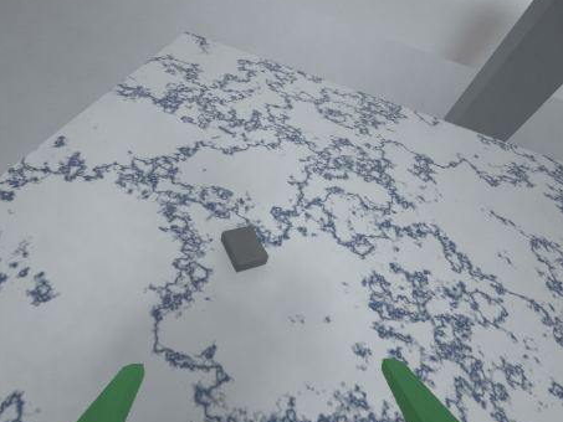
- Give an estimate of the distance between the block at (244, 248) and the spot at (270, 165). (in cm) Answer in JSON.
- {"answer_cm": 11.8}
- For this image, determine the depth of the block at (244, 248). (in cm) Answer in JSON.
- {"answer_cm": 20.5}
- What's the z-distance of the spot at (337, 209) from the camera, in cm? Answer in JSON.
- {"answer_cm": 28.3}
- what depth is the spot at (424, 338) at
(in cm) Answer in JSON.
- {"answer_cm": 21.3}
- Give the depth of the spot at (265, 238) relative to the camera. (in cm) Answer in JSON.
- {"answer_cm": 23.3}
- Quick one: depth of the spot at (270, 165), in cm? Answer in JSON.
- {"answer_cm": 29.9}
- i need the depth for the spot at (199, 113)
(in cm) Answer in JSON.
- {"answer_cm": 32.7}
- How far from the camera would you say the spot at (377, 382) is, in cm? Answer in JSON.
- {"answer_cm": 18.0}
